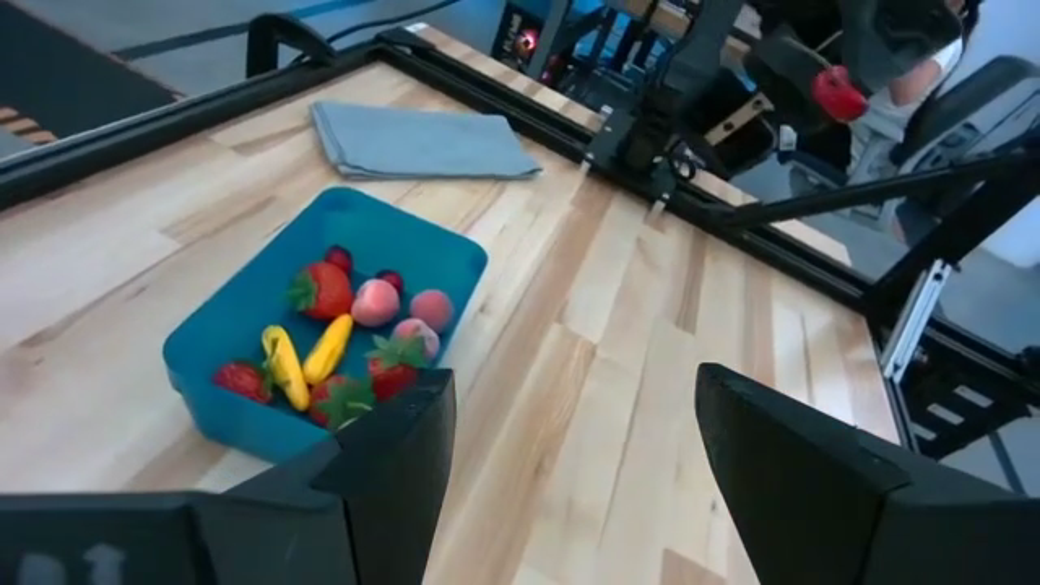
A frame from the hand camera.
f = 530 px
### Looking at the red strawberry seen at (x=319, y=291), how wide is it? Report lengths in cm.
The red strawberry seen at (x=319, y=291) has a width of 3.9 centimeters.

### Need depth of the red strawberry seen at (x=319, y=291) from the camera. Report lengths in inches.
The red strawberry seen at (x=319, y=291) lies at roughly 13.9 inches from the camera.

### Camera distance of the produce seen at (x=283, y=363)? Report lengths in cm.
Relative to the camera, the produce seen at (x=283, y=363) sits at a depth of 32.2 centimeters.

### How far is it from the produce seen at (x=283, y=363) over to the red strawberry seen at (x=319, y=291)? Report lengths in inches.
From the produce seen at (x=283, y=363) to the red strawberry seen at (x=319, y=291) it is 2.2 inches.

